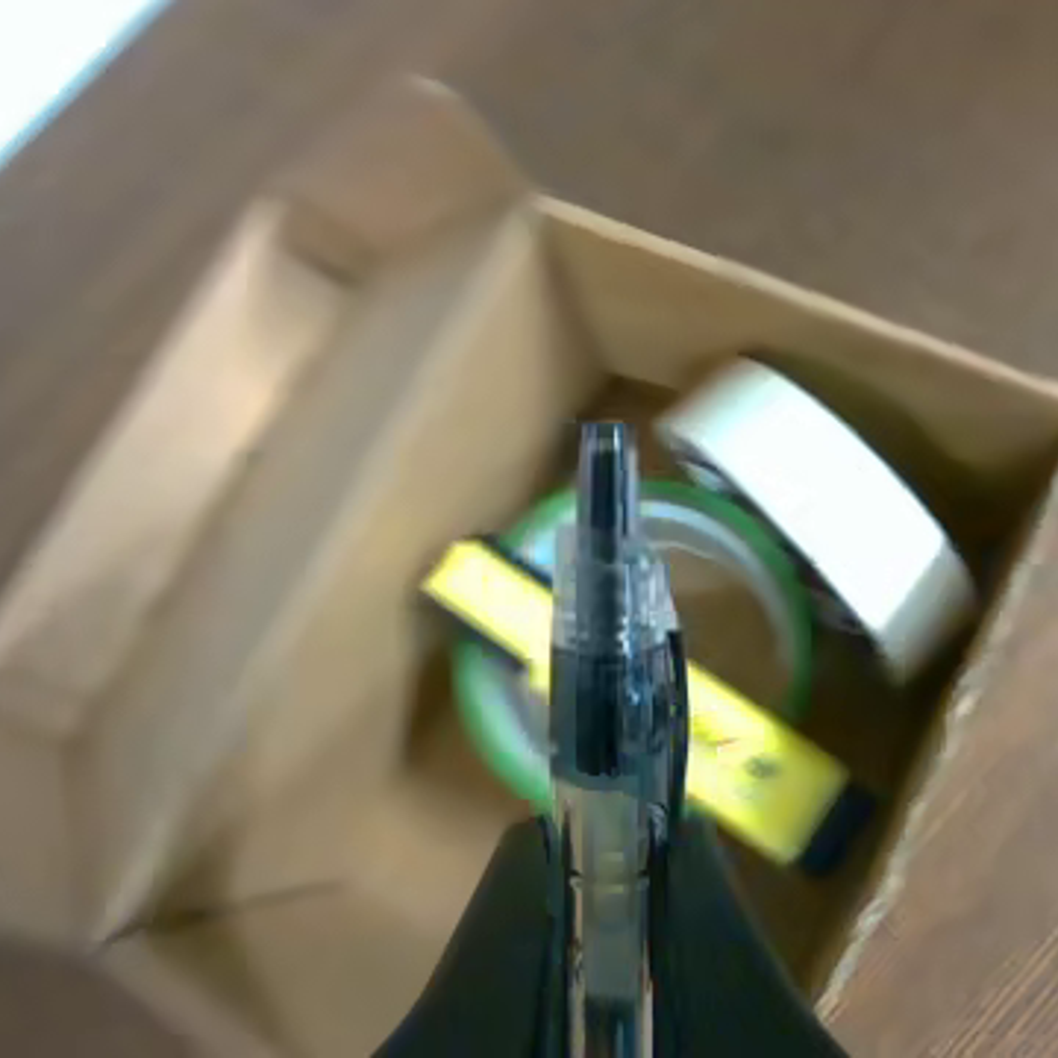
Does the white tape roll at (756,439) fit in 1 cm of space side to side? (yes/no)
No.
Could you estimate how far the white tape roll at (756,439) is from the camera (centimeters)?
~21.7 cm.
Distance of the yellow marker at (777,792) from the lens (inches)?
~8.7 in.
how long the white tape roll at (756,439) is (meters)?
~0.083 m.
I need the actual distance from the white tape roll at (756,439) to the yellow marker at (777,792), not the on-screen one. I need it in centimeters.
~8.1 cm.
